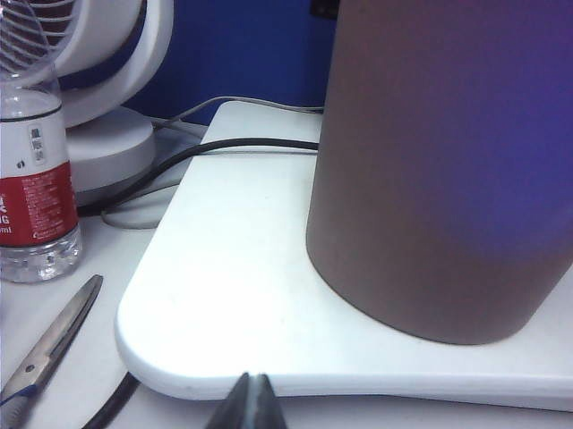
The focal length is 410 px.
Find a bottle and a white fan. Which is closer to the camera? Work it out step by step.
Bottle: pixel (40, 239), depth ≈ 29.3 cm
White fan: pixel (110, 138), depth ≈ 39.3 cm
Depths: 29.3 < 39.3
Closer: bottle
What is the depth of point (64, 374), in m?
0.249
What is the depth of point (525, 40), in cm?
15.0
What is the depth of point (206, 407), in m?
0.242
